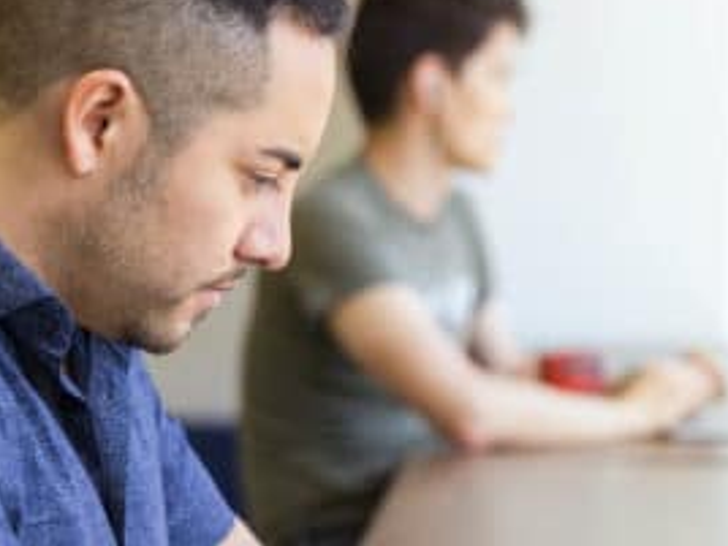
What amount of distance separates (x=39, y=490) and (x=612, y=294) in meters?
3.38

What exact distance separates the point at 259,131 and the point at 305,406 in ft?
6.82

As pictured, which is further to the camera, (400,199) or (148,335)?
(400,199)

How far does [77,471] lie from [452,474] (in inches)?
69.5

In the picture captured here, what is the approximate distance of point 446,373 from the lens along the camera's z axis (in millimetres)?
3558

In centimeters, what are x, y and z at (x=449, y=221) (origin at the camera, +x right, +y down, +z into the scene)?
(13, -8, 402)

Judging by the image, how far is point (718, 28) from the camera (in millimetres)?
4884

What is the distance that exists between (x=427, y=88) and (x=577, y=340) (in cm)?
118

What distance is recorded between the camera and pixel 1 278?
161cm

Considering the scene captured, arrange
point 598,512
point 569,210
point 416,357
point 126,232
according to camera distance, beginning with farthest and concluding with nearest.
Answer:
point 569,210, point 416,357, point 598,512, point 126,232

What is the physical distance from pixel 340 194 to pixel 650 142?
131 cm

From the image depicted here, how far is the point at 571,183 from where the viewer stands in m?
4.90

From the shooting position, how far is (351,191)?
148 inches

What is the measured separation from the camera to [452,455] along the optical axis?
3.60 meters

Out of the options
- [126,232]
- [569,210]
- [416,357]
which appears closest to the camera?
[126,232]

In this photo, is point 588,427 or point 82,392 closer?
point 82,392

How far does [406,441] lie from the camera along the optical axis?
3.74 meters

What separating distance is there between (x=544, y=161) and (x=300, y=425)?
1.31m

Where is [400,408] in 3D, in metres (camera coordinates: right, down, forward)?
(0.05, 0.19, 3.74)

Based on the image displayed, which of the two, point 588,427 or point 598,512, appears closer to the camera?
point 598,512

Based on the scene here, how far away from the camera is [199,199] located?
1662 mm

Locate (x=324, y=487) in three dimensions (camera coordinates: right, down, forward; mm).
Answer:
(-56, 303, 3715)

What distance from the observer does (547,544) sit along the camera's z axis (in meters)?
2.73
